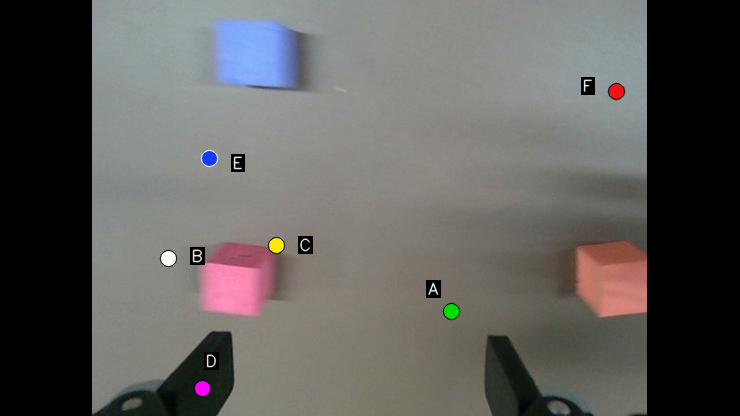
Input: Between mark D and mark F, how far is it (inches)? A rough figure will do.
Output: 19 inches.
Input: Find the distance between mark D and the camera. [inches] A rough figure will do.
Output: 5 inches.
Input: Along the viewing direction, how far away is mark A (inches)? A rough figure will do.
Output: 21 inches.
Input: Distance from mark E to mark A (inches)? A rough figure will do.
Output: 14 inches.
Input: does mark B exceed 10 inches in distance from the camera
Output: Yep.
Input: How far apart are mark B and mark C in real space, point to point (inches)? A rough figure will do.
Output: 5 inches.
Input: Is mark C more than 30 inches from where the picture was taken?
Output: Nope.
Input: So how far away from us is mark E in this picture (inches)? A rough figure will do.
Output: 20 inches.
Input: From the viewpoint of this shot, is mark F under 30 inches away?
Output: Yep.
